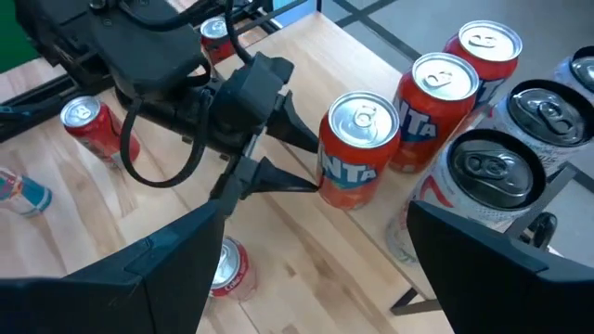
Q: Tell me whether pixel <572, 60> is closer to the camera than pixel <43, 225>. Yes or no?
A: Yes
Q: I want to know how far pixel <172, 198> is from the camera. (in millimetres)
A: About 498 mm
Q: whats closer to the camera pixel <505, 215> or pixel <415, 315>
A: Pixel <505, 215>
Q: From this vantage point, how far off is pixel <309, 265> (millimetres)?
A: About 442 mm
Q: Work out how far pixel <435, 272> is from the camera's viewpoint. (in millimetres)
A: About 92 mm
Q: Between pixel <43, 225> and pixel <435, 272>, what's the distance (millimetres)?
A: About 594 mm
